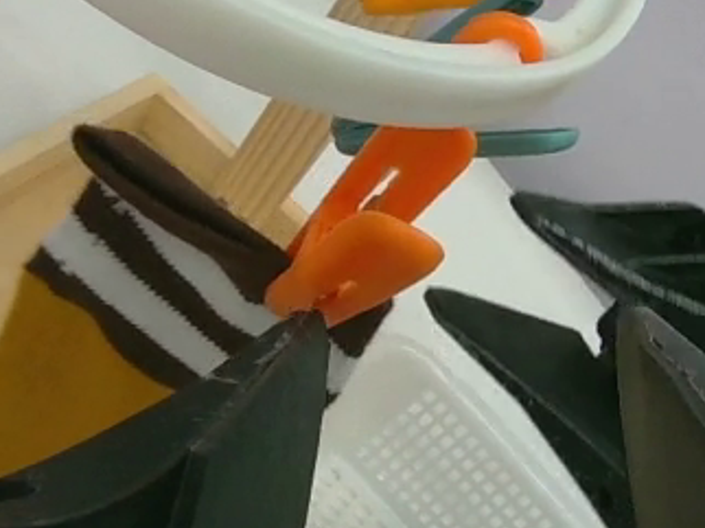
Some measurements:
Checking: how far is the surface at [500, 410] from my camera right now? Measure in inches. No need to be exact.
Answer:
The estimated depth of the surface at [500, 410] from the camera is 28 in.
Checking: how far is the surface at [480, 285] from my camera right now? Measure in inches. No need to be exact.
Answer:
The estimated depth of the surface at [480, 285] from the camera is 32 in.
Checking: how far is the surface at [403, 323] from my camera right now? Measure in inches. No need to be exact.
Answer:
The estimated depth of the surface at [403, 323] from the camera is 28 in.
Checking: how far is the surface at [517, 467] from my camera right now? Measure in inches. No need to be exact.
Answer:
The estimated depth of the surface at [517, 467] from the camera is 22 in.
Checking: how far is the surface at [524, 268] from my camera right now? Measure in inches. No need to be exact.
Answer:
The estimated depth of the surface at [524, 268] from the camera is 33 in.
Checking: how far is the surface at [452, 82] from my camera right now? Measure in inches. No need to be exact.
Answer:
The estimated depth of the surface at [452, 82] from the camera is 4 in.
